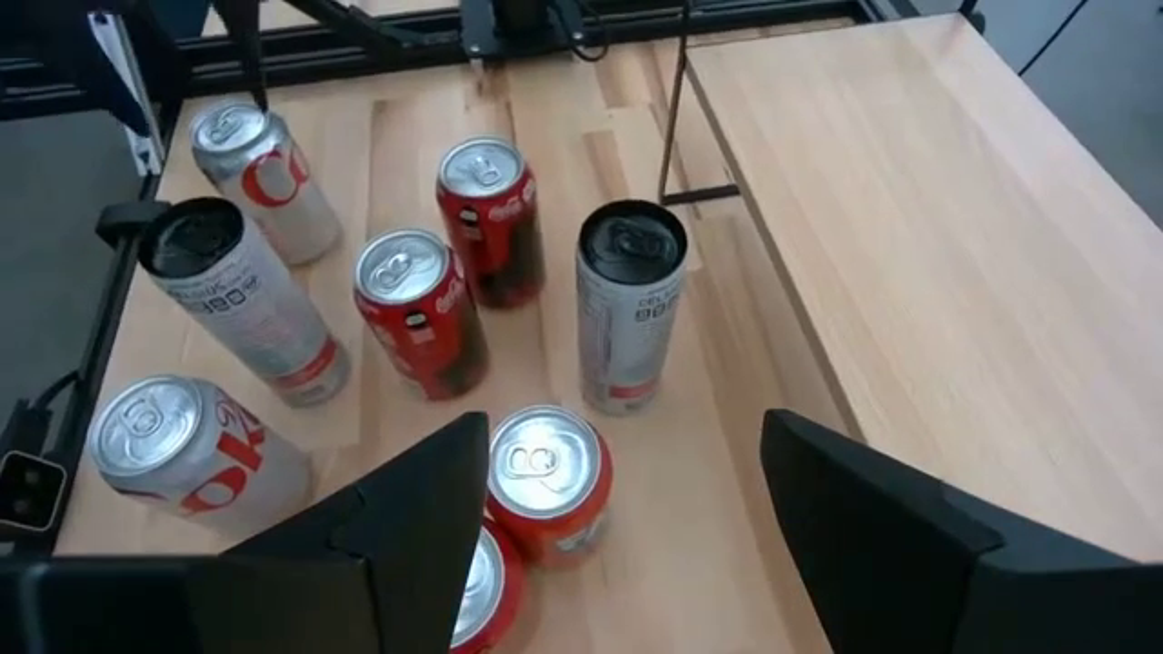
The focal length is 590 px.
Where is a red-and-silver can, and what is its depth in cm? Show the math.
Position in the image: (413, 300)
Edges: (376, 337), (467, 292)
Size in the image = sqrt((467 - 376)^2 + (337 - 292)^2) = 102 px
Real size ≈ 5.9 cm
Distance from the camera = focal length * real size / size in the image = 590 * 5.9 / 102 = 34.1 cm
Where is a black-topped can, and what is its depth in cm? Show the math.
Position in the image: (631, 244)
Edges: (578, 301), (675, 313)
Size in the image = sqrt((675 - 578)^2 + (313 - 301)^2) = 98 px
Real size ≈ 5.2 cm
Distance from the camera = focal length * real size / size in the image = 590 * 5.2 / 98 = 31.3 cm
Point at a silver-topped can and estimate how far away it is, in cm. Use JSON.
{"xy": [188, 455], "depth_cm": 28.6}
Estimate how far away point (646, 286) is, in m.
0.287
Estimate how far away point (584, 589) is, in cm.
35.8
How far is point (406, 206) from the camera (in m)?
0.524
